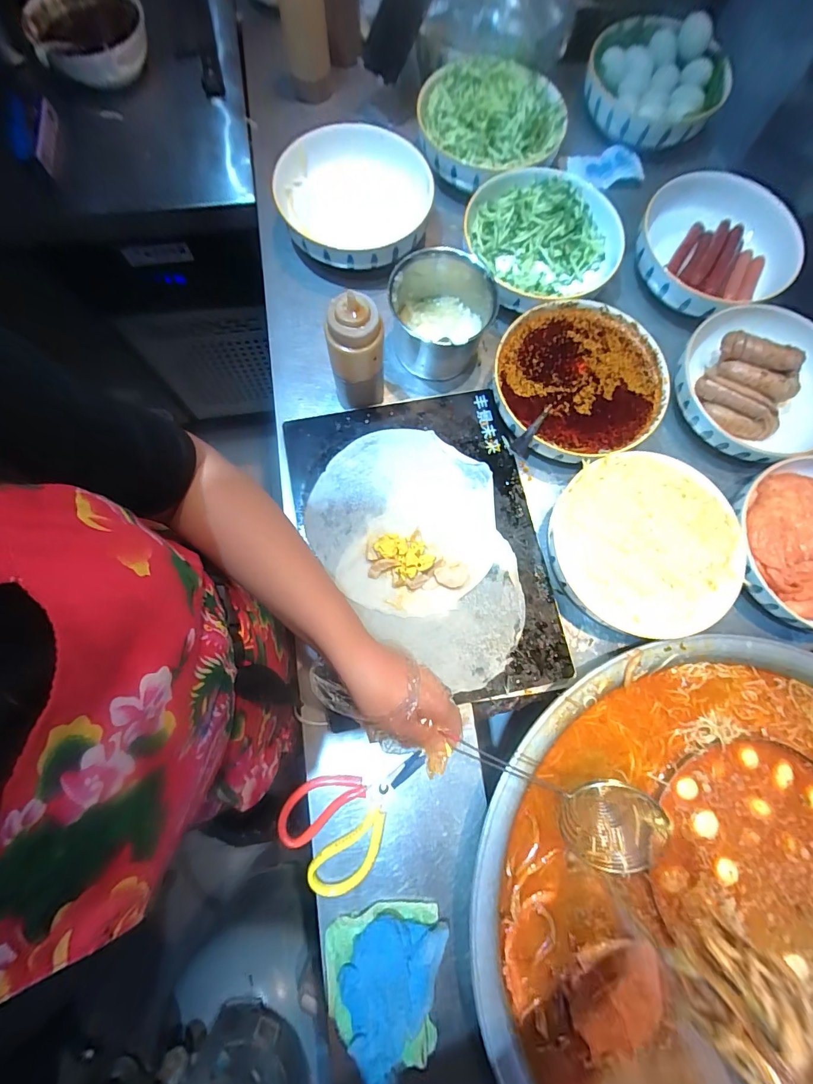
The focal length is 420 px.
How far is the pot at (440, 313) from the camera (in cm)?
58.4
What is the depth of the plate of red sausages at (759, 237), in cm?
65.6
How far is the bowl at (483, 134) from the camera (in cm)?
66.5
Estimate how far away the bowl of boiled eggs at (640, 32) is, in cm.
72.9
